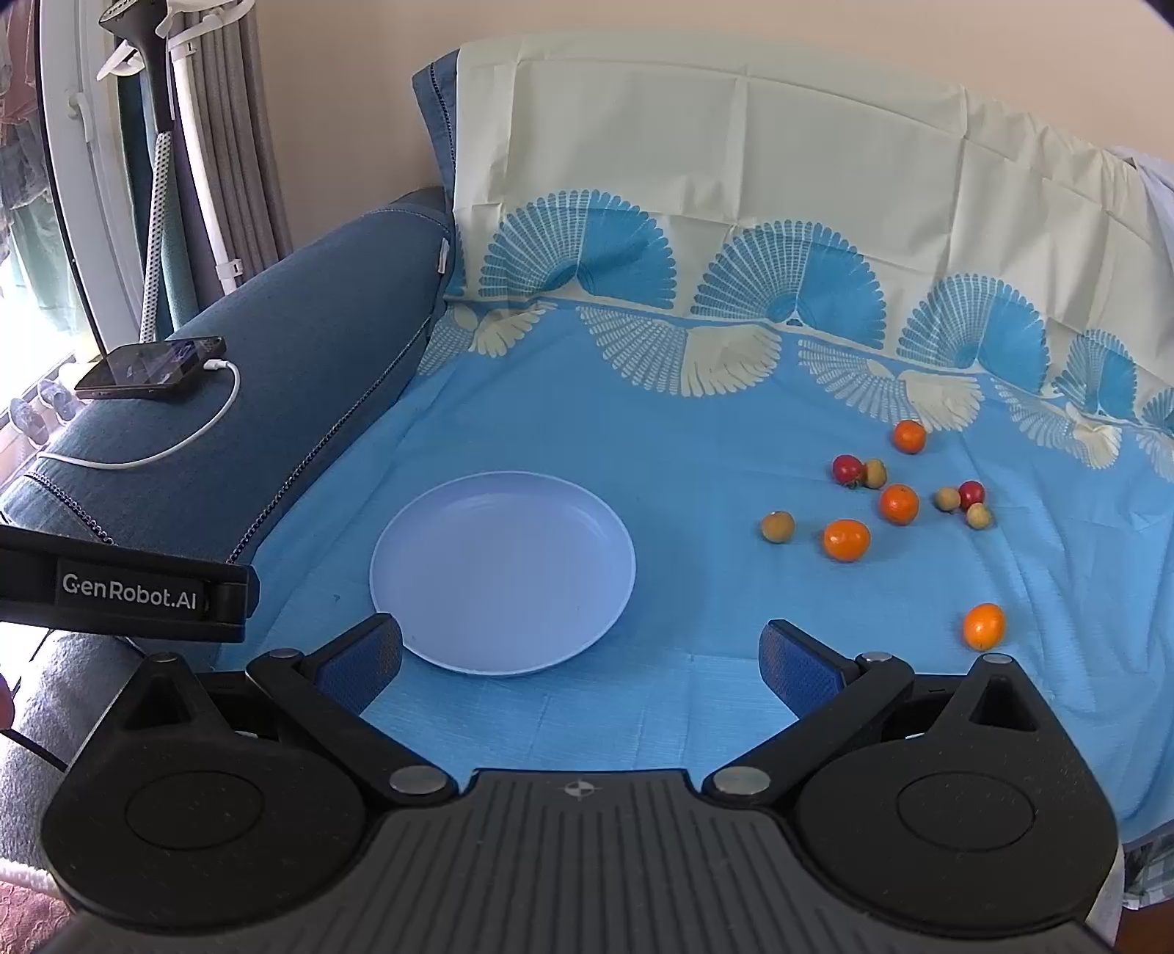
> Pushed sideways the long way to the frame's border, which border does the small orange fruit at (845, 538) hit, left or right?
left
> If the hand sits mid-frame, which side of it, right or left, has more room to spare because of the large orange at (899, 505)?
left
